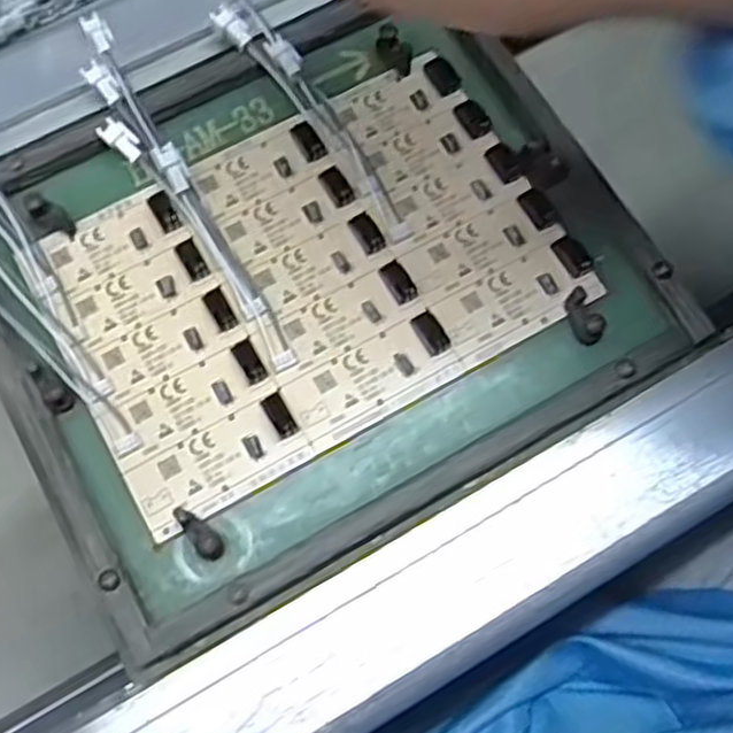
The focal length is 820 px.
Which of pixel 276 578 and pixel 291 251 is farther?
pixel 291 251

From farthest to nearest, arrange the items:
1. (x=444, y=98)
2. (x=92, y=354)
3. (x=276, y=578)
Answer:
(x=444, y=98) > (x=92, y=354) > (x=276, y=578)

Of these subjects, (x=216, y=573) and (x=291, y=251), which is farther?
(x=291, y=251)

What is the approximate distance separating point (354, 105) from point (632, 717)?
1.272 ft

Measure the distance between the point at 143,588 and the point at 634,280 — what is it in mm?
216

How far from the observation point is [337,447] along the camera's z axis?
0.300 meters

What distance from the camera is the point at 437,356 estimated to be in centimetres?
31.0

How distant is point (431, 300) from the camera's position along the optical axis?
31.6 cm

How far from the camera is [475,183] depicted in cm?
33.4

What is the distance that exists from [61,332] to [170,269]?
0.156 feet

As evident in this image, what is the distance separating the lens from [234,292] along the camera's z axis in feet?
1.028

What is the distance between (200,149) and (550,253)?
148 mm

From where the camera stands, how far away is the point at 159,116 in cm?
33.7

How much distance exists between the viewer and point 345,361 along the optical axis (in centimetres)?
31.0

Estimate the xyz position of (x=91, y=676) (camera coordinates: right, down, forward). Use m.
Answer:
(-0.094, 0.106, 0.276)

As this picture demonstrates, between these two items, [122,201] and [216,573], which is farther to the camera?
[122,201]

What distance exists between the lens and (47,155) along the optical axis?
1.052 ft

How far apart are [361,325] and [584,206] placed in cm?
10.2

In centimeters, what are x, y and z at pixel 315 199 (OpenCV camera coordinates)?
(-2.1, -6.7, 32.8)

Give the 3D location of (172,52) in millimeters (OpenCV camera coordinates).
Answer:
(-80, -130, 337)

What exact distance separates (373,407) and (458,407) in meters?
0.032

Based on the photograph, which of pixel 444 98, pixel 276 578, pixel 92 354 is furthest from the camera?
pixel 444 98

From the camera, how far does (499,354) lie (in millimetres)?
315
